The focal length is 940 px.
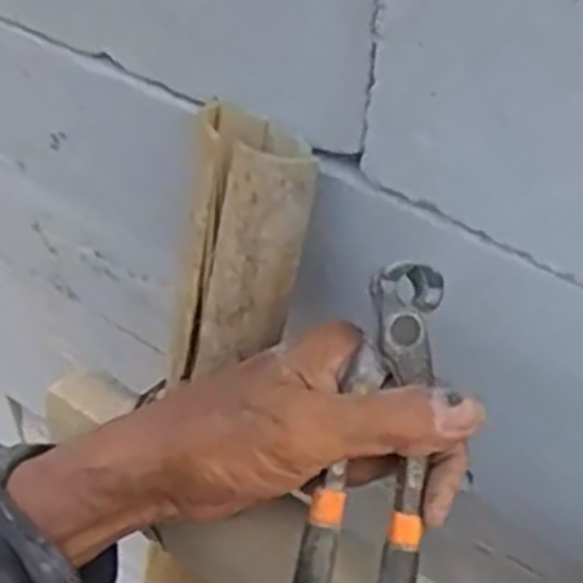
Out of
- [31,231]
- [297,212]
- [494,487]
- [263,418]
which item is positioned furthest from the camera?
[31,231]

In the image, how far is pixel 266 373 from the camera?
1.194 ft

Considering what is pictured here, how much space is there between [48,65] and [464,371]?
260 millimetres

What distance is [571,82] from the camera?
1.084 feet

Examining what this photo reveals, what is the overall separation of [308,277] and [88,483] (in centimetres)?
14.8

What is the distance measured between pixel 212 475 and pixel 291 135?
0.507 feet

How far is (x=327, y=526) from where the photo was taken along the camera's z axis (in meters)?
0.36

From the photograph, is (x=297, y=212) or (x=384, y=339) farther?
(x=297, y=212)

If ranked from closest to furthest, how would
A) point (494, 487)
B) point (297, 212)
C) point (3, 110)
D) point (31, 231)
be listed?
point (297, 212)
point (494, 487)
point (3, 110)
point (31, 231)

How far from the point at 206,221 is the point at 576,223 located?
6.09 inches

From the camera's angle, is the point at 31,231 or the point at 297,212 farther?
the point at 31,231

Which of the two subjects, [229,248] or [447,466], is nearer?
[447,466]

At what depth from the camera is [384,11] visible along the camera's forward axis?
355mm

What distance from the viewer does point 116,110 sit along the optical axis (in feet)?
1.57

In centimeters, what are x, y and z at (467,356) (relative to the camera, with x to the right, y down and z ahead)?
(8.2, 3.1, 44.4)

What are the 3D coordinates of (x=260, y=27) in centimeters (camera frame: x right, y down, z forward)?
(-1.4, -10.9, 40.6)

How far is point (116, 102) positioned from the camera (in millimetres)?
473

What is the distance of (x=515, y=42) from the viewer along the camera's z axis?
0.33 metres

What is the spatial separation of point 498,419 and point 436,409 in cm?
12.7

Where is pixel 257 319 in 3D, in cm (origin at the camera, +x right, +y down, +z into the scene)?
(-1.6, 1.3, 43.0)

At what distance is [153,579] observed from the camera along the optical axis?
0.53m

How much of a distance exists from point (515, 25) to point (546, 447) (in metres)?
0.22

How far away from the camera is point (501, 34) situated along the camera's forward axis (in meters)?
0.33
